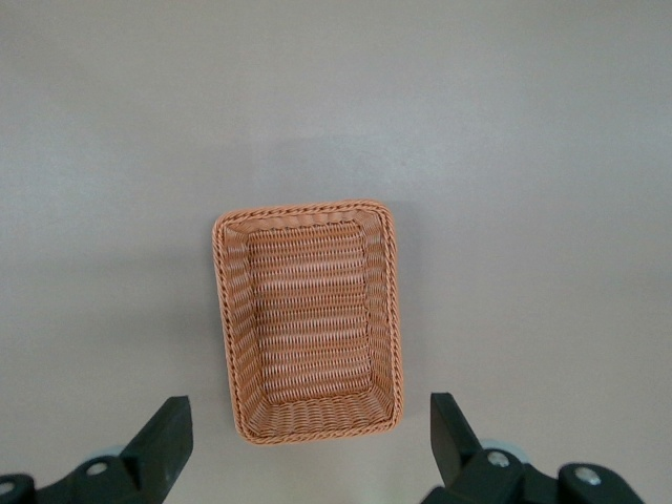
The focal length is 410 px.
Q: How much approach distance remains between the fingertips and the basket seen at 225,314?
A: Approximately 37.6 centimeters.
Q: Tell me the sideways distance I'd have to cover to line up with the basket seen at 225,314.
A: 13.8 centimeters left.
